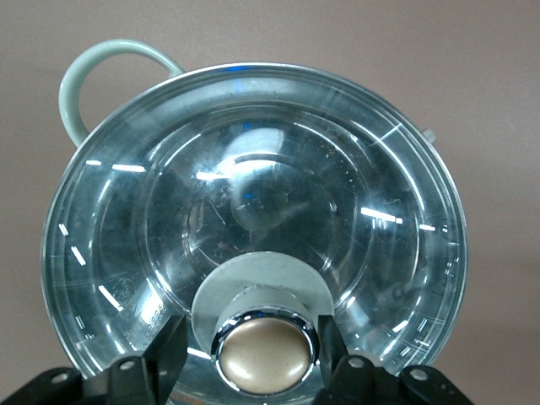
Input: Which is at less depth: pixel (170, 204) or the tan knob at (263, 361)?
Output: the tan knob at (263, 361)
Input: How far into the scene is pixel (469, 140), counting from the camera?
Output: 0.316 m
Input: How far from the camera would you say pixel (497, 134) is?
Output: 0.316 m
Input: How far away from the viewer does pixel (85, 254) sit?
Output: 0.192 m
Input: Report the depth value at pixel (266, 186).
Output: 0.242 m
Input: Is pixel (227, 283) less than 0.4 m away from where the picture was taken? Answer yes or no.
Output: yes
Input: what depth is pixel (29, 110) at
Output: 0.284 m
